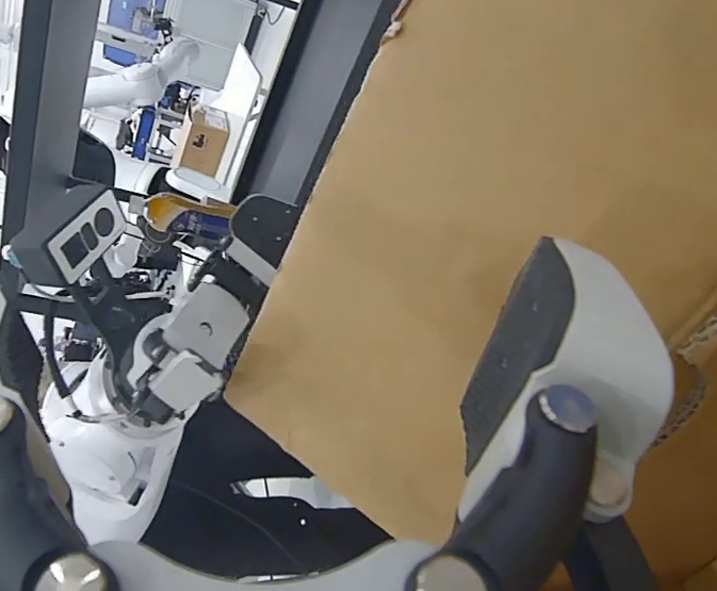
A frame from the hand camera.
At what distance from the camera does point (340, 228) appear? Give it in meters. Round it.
around 0.18 meters

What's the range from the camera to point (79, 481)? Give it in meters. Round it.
around 0.39 meters

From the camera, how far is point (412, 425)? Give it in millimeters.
around 200 millimeters

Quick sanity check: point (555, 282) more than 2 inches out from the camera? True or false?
true

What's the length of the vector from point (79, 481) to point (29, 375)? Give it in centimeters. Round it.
around 36 centimeters

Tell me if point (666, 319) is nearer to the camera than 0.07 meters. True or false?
false

